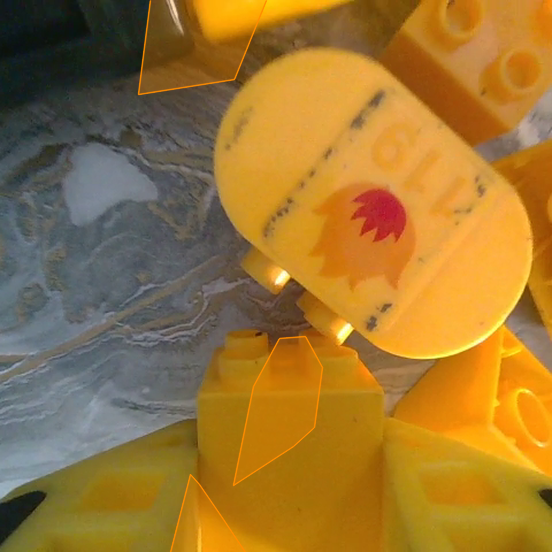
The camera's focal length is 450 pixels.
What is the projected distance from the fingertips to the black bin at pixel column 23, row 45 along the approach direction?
Moving straight along its axis, the tool tip reaches the level of the black bin at pixel column 23, row 45 after 0.9cm.
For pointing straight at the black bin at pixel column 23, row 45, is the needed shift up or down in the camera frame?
To be aimed dead at the black bin at pixel column 23, row 45, I should move in my camera view up.
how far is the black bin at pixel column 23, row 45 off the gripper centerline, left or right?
Laterally, the black bin at pixel column 23, row 45 lies away from the gripper tips by 4.2cm to the left.
